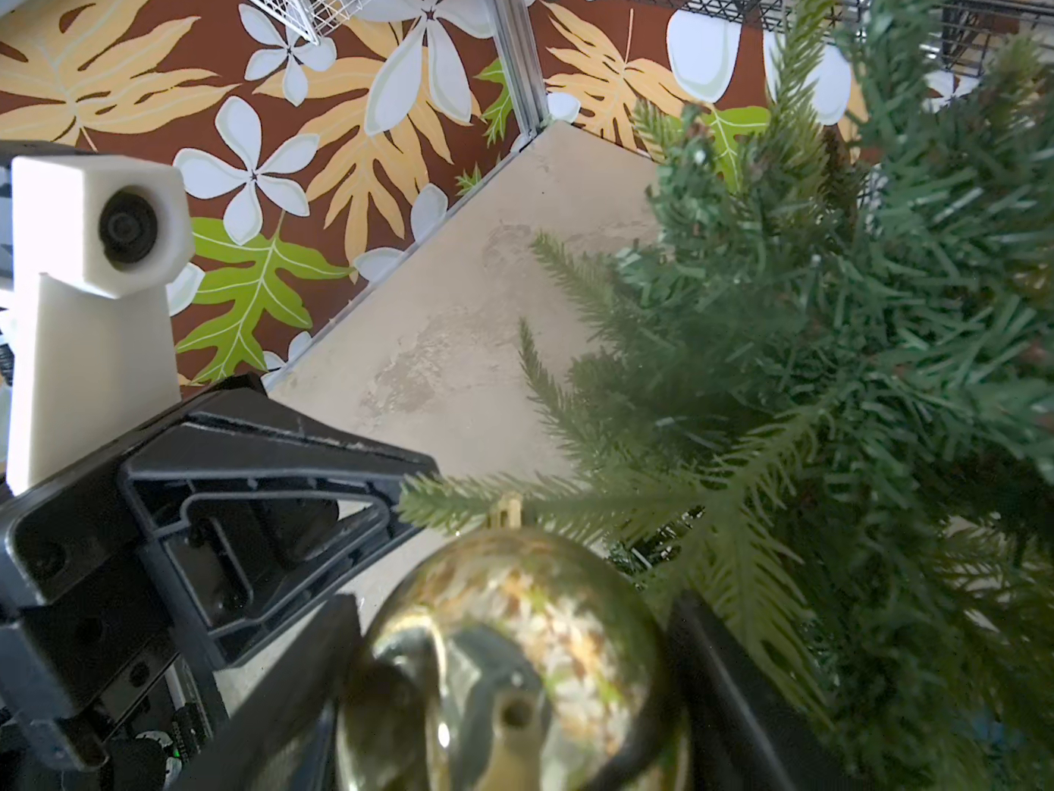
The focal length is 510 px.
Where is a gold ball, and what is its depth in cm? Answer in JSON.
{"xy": [515, 652], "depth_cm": 6.7}
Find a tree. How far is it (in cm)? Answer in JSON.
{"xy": [926, 354], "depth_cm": 12.1}
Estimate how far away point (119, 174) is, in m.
0.128
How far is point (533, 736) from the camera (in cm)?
6.4
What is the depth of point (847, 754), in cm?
12.5
